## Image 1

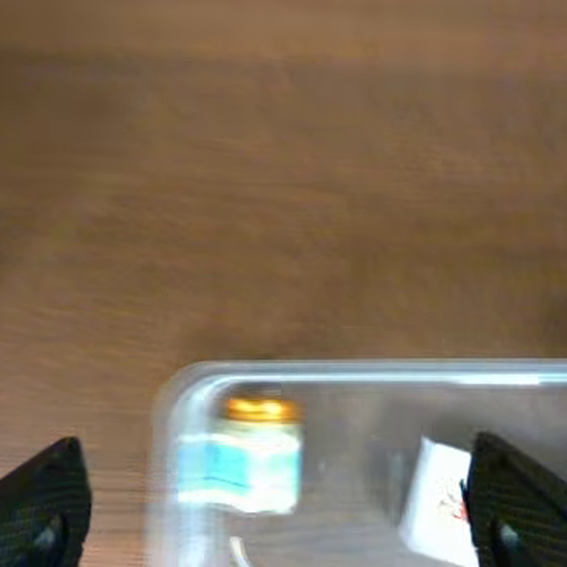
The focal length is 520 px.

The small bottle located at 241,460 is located 0.149m from the end effector's fingertips.
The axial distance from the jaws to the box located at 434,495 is 0.107m.
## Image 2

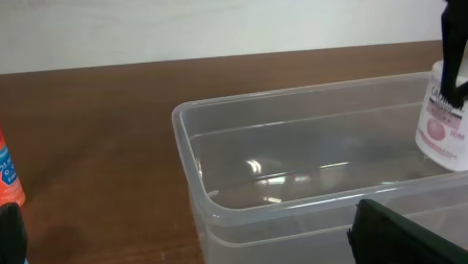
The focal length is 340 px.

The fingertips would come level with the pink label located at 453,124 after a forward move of 0.195m.
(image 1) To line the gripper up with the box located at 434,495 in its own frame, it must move 0.130m down.
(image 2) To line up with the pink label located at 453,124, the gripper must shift right.
